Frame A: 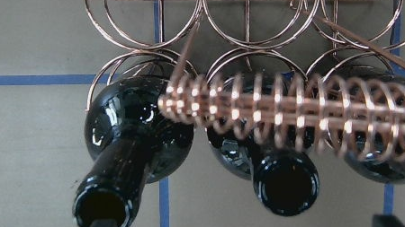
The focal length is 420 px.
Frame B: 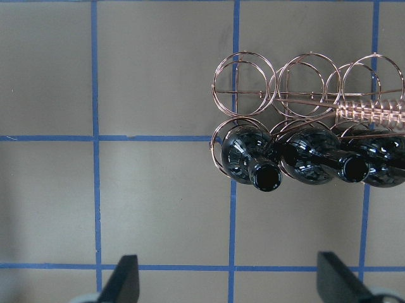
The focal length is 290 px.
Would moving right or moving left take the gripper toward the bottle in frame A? left
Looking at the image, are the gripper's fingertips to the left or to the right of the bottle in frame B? left
